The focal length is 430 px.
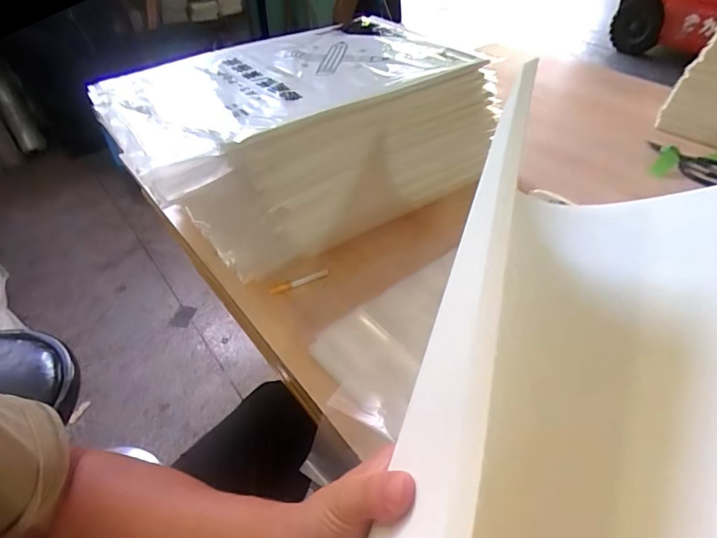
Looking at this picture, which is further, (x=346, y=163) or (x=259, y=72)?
(x=259, y=72)

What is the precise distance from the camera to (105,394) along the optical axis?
131.4cm

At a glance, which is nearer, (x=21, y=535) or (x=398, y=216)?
(x=21, y=535)

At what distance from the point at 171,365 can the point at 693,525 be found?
1.485 m

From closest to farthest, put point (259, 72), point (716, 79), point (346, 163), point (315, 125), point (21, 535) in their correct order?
point (21, 535) → point (315, 125) → point (346, 163) → point (259, 72) → point (716, 79)

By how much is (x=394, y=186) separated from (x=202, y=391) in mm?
1025

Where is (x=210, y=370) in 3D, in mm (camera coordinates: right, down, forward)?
(-484, 332, 1410)

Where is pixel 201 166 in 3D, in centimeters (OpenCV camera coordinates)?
(-17.2, -11.2, 47.3)

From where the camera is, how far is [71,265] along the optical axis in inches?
70.68

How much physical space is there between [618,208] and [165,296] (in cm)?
159.9

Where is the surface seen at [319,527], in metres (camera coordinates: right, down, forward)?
(-0.022, 0.144, 0.241)

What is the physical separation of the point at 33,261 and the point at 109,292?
1.675ft

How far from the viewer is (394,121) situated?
567 mm

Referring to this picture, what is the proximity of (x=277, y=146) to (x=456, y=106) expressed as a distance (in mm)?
292

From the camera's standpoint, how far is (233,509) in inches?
11.81

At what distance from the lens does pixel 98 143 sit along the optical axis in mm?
2484

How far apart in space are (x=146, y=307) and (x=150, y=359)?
236 mm

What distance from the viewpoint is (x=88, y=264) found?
5.876 ft

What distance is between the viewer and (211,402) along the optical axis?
1.302 metres

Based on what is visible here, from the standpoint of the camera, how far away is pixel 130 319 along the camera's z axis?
156.8 centimetres

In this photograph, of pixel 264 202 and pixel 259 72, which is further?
pixel 259 72

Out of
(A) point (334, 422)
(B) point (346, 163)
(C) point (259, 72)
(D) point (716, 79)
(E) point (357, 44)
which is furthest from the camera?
(D) point (716, 79)

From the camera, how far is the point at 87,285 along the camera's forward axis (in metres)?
1.693
